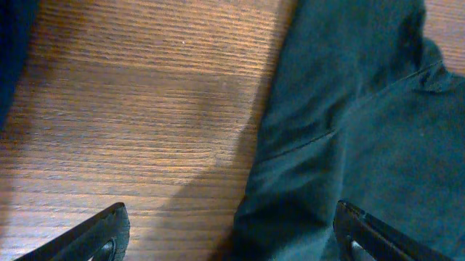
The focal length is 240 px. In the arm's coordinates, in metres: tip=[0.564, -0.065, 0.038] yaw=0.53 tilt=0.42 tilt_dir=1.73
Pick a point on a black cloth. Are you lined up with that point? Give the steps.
Black cloth: at (360, 144)
Spot straight below the gripper: (220, 184)
Offset right in the picture ~ 0.088 m
Offset up in the picture ~ 0.023 m
Picture right, in the arm's axes = (cos(yaw), sin(yaw)) = (cos(0.53), sin(0.53)) = (0.863, 0.506)
Picture up, in the arm's axes = (-sin(yaw), cos(yaw)) = (-0.506, 0.863)
Move = offset right * picture right + offset up * picture up = 0.088 * (0.863, 0.506) + 0.023 * (-0.506, 0.863) = (0.064, 0.064) m
New position = tip + move = (0.564, -0.065) + (0.064, 0.064) = (0.628, -0.001) m
Distance to move = sqrt(0.064**2 + 0.064**2) = 0.091 m
Lined up (within 0.02 m)? 0.091 >= 0.02, so no
